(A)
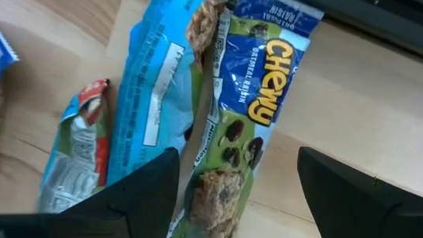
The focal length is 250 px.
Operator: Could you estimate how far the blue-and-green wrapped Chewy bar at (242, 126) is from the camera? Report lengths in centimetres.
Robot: ~9.7 centimeters
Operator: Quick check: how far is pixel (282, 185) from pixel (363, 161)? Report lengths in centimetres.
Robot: ~3.9 centimeters
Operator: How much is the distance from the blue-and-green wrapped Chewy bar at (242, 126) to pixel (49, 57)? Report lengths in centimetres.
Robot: ~10.4 centimeters
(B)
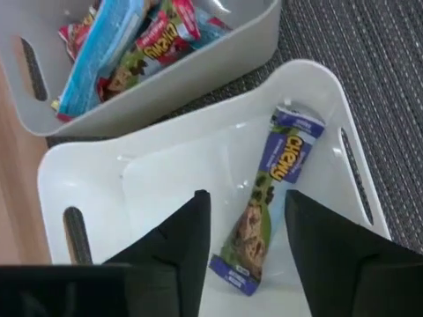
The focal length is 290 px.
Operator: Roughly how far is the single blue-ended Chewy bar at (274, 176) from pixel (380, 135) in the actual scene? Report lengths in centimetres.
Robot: ~8.7 centimeters
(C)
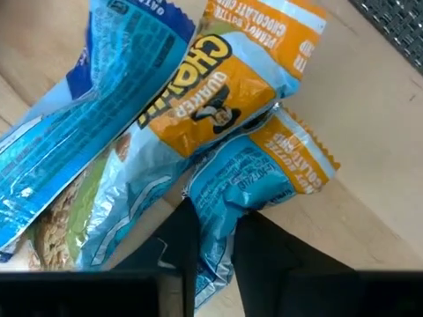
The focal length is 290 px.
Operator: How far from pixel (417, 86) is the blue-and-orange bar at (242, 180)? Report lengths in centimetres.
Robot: ~7.1 centimeters
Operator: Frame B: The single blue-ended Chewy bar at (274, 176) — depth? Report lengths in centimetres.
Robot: ~19.9 centimeters
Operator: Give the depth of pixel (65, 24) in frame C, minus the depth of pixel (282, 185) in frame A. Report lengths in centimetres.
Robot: -2.6 centimeters
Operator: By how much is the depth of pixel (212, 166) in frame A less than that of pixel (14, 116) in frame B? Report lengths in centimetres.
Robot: 21.0 centimeters
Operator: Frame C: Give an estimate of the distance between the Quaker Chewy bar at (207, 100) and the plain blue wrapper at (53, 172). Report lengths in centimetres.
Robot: ~5.3 centimeters
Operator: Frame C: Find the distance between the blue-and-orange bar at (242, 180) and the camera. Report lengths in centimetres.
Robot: ~8.4 centimeters
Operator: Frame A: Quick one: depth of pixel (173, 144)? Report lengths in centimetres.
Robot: ~11.0 centimeters
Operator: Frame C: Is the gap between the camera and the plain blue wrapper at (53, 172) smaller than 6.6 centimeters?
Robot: no
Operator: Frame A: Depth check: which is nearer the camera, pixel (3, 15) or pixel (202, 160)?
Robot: pixel (202, 160)
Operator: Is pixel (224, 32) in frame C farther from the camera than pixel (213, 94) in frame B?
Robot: no
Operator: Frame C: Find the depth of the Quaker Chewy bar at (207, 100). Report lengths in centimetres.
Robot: ~7.2 centimeters
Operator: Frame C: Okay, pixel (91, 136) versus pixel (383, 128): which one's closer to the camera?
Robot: pixel (91, 136)
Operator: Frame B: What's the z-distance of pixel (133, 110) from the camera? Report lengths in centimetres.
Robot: ~20.1 centimeters
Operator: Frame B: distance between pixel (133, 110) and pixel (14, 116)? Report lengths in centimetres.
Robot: ~19.0 centimeters
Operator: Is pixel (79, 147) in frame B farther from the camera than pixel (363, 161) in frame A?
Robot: yes
